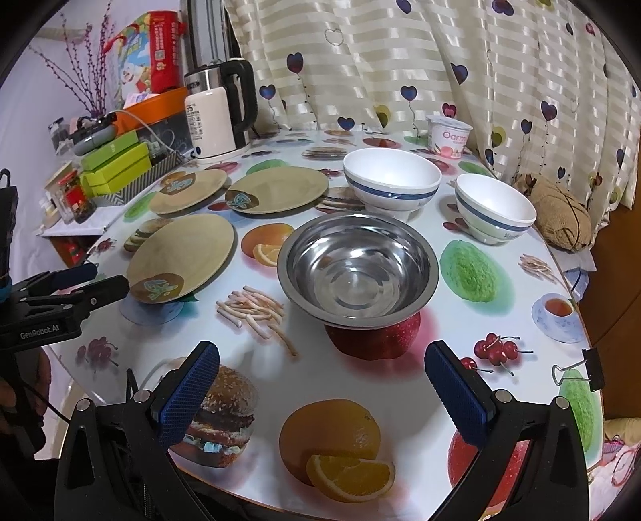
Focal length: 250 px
Edge to edge, the metal bowl spans 127mm.
In this image, the depth of the metal bowl is roughly 224mm.
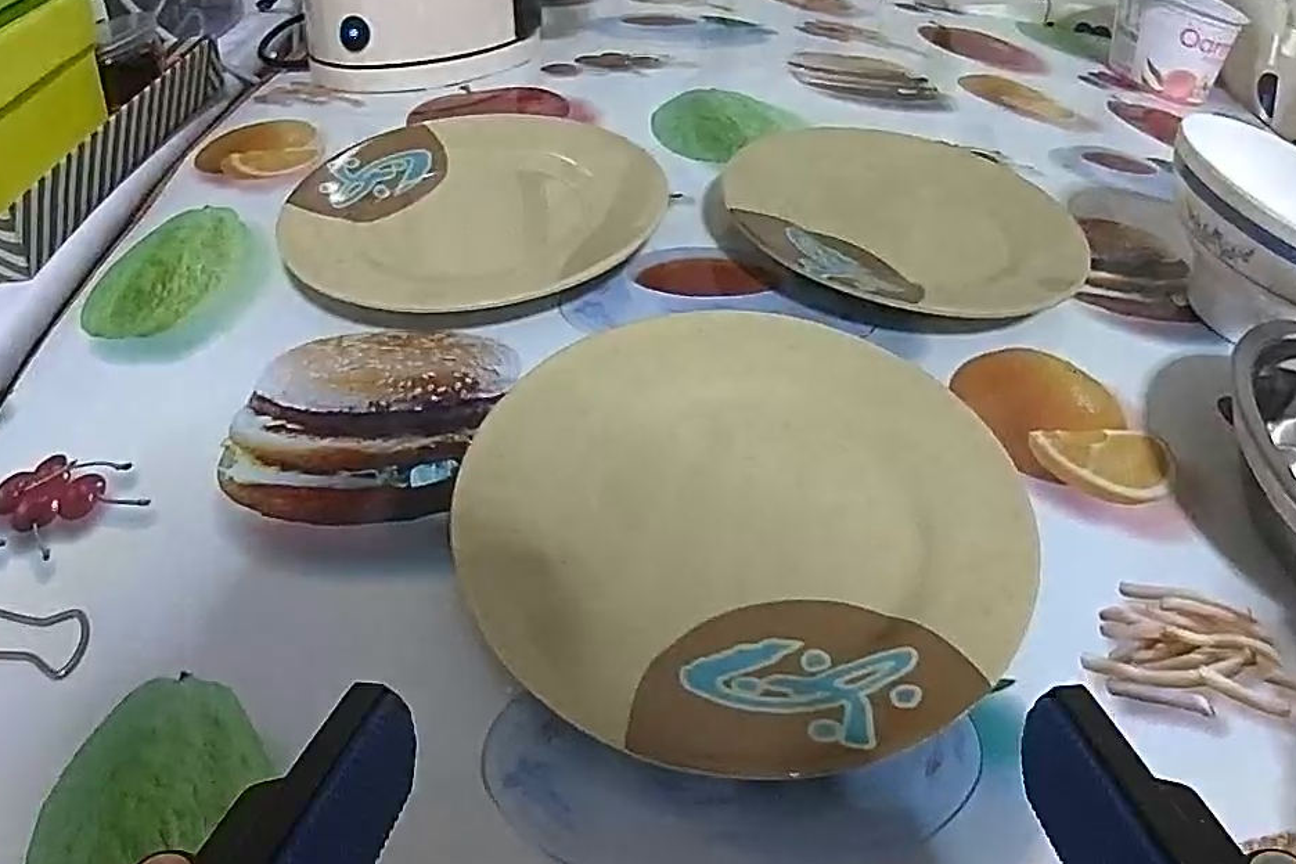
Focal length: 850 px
Edge to edge, the beige plate at (x=734, y=540) spans 147mm.
In this image, the depth of the beige plate at (x=734, y=540) is roughly 214mm.
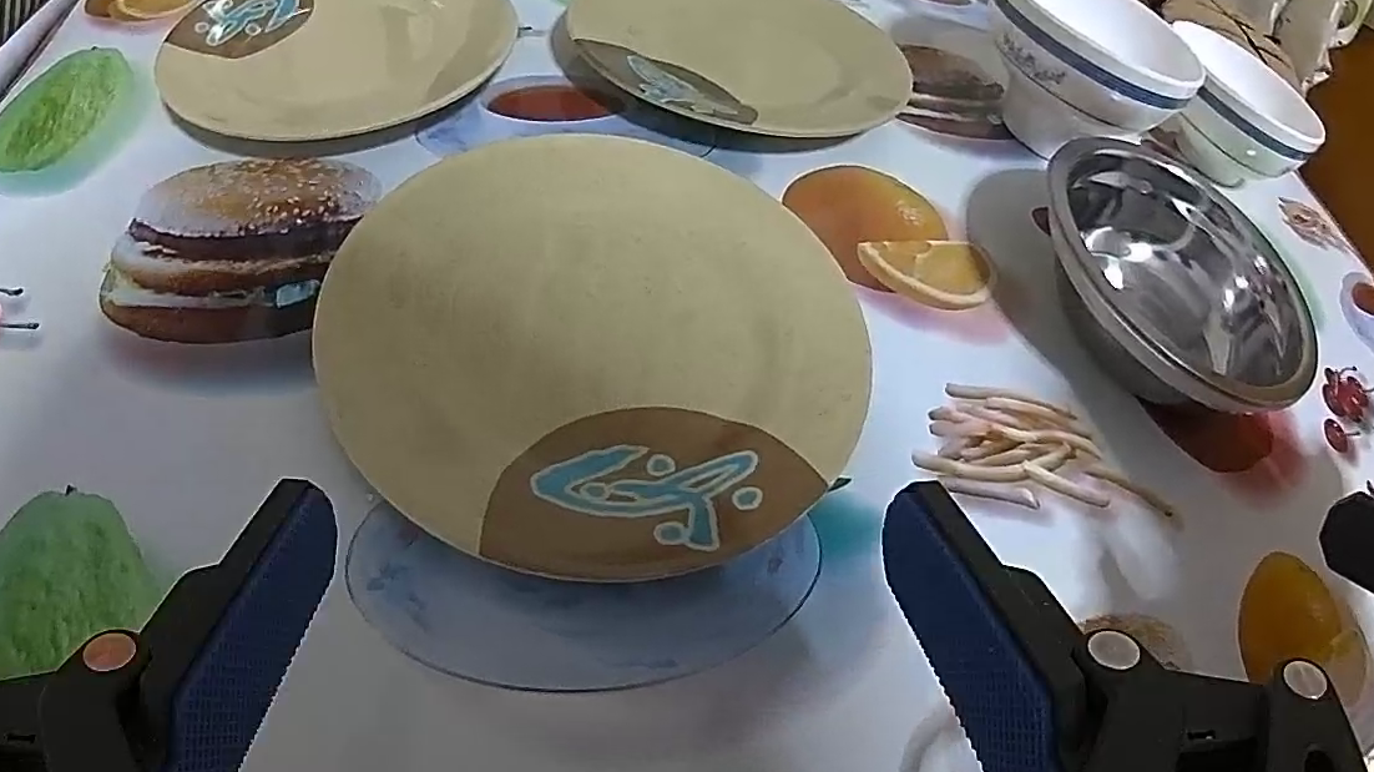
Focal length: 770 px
In this image, the depth of the beige plate at (x=590, y=356) is roughly 203mm.
